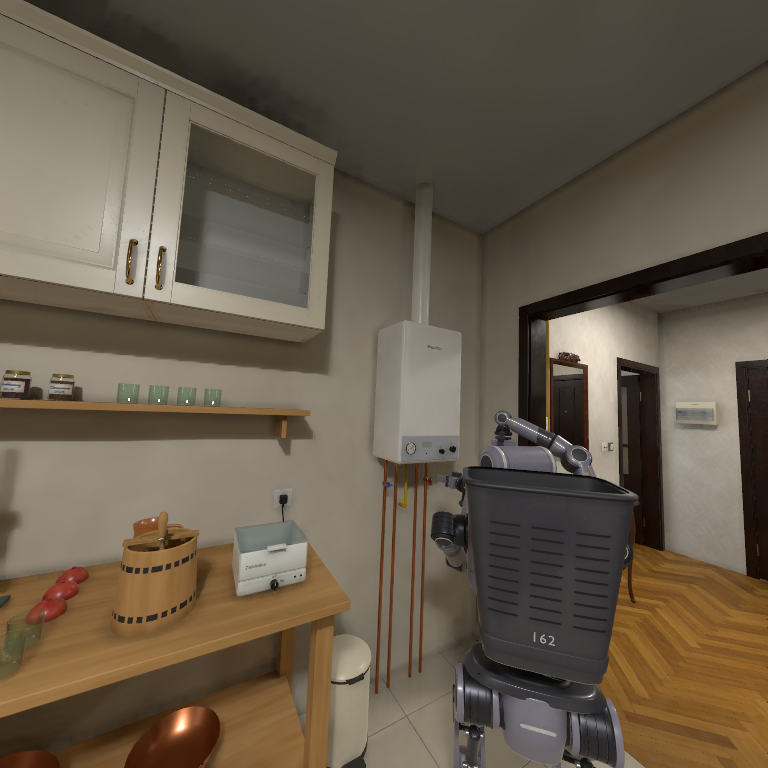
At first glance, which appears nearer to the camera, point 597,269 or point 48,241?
point 48,241

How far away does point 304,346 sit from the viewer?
61.24 inches

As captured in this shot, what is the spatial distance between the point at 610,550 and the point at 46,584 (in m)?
1.652

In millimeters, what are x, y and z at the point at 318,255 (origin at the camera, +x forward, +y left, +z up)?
(1270, 271, 533)

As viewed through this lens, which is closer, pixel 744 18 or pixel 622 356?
pixel 744 18

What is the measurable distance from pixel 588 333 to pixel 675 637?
2367mm

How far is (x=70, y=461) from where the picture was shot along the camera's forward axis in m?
1.107

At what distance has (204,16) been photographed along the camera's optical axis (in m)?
1.053

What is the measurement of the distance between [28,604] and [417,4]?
2.207m

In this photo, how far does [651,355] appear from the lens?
361.7 centimetres

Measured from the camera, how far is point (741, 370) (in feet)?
10.229

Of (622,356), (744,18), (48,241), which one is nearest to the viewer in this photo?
(48,241)

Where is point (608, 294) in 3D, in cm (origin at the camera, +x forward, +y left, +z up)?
(149.7, -109.6, 43.7)

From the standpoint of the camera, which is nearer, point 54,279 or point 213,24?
point 54,279

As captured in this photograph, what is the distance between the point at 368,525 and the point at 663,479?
152.68 inches

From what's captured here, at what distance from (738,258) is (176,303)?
6.587 ft

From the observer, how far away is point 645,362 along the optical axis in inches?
138.83

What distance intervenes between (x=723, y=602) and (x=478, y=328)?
10.070ft

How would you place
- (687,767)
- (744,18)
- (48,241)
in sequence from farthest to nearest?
(687,767)
(744,18)
(48,241)

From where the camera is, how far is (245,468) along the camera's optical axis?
139.1cm

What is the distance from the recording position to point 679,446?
137.49 inches

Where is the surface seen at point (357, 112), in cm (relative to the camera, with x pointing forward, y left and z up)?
(137.1, 11.9, 121.4)

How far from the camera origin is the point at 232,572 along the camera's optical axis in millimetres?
1113
